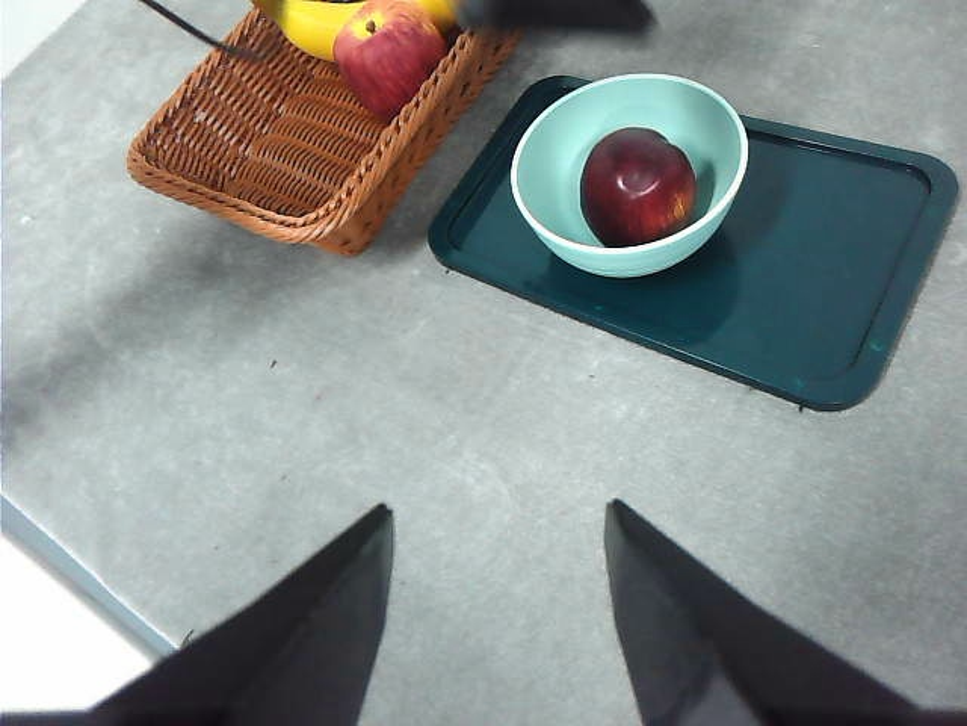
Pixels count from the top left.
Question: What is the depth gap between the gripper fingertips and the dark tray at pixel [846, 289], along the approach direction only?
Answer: About 0.237 m

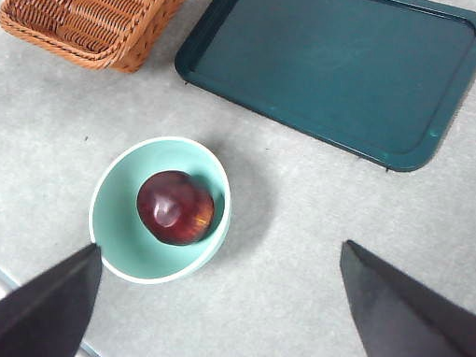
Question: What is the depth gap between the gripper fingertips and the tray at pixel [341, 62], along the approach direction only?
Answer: About 0.297 m

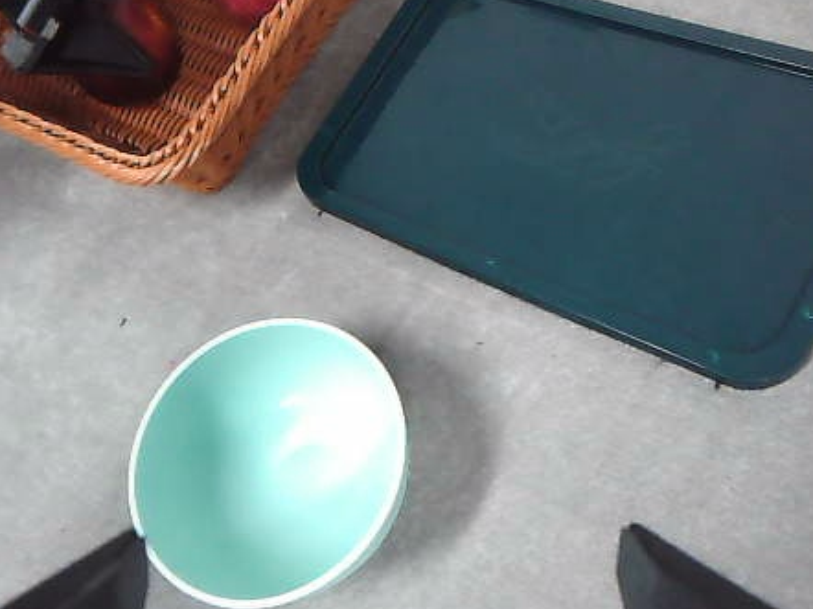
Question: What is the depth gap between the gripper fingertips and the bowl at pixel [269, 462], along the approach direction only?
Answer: About 0.242 m

